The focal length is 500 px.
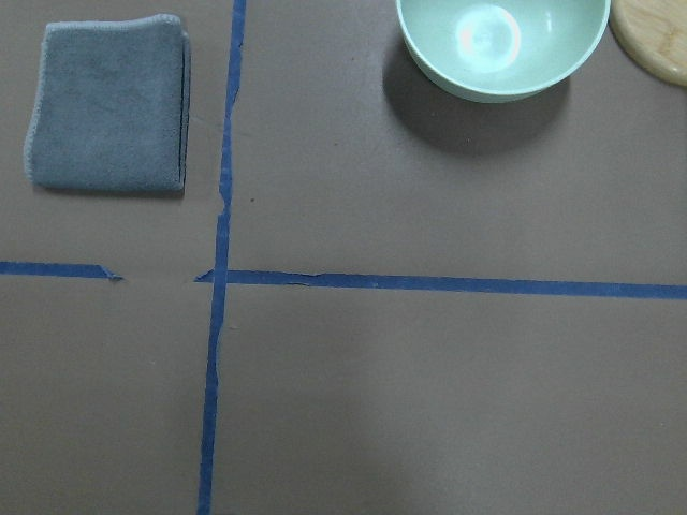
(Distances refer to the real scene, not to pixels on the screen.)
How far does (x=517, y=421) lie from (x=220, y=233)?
251mm

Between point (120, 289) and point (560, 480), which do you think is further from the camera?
point (120, 289)

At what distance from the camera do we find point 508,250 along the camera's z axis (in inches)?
13.99

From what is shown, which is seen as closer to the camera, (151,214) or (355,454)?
(355,454)

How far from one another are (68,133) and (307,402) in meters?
0.266

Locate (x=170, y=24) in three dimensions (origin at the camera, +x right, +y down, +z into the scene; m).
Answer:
(-0.127, -0.169, 0.361)

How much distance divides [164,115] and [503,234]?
0.849 feet

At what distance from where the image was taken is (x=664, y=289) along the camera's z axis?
13.67 inches

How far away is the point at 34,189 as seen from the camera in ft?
1.239

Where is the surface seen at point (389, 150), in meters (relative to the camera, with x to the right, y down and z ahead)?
(0.033, -0.078, 0.366)

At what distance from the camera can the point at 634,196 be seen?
0.354 metres

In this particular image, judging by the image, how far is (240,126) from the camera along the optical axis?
374mm

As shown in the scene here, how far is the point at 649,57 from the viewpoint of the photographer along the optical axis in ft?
1.167

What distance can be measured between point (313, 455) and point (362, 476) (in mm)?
37

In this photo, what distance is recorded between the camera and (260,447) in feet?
1.157

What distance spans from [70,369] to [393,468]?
0.804 ft

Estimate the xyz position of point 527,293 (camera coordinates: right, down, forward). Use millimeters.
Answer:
(130, 27, 352)

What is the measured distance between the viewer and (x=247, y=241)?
366mm

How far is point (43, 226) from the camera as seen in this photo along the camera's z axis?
37.5 centimetres

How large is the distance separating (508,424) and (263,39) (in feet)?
1.098
